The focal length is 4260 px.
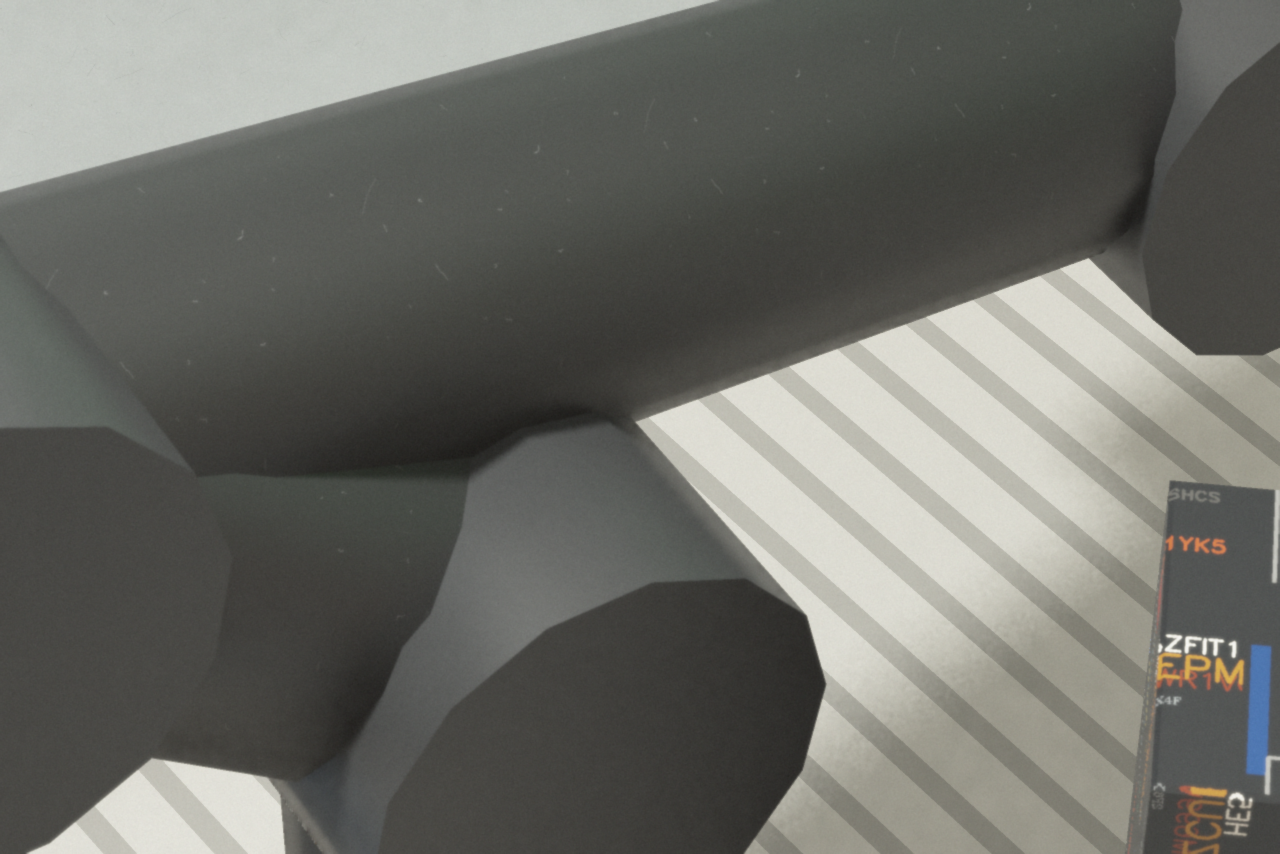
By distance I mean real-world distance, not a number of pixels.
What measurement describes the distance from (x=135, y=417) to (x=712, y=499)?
1.325ft

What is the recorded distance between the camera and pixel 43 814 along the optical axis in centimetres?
55.6

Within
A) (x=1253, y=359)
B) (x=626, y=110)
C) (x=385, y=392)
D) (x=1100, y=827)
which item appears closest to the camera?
(x=385, y=392)

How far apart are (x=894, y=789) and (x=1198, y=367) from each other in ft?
0.48

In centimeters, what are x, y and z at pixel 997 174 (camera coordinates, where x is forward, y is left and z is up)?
(68.2, -5.7, 4.0)

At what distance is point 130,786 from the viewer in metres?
0.87

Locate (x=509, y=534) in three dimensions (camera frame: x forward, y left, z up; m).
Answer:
(0.602, 0.018, -0.015)

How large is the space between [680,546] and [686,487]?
28 mm

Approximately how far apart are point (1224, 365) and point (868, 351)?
80mm

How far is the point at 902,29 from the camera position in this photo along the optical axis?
67.7 centimetres

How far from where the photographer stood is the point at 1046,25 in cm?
69.6

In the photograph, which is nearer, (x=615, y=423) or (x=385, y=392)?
(x=385, y=392)

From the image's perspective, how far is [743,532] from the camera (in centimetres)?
92.2

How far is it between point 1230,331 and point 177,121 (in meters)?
1.44

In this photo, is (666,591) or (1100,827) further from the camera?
(1100,827)

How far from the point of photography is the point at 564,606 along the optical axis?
1.942 feet

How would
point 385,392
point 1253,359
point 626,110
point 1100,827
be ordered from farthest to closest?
point 1253,359 > point 1100,827 > point 626,110 > point 385,392

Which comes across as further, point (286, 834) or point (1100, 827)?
point (1100, 827)

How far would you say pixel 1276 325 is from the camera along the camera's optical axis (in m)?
0.76

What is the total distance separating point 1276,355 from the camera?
0.96 m

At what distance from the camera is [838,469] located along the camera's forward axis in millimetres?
936

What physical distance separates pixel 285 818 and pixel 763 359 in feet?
0.34

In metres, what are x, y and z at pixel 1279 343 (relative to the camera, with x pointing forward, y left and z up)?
(0.759, -0.114, 0.015)
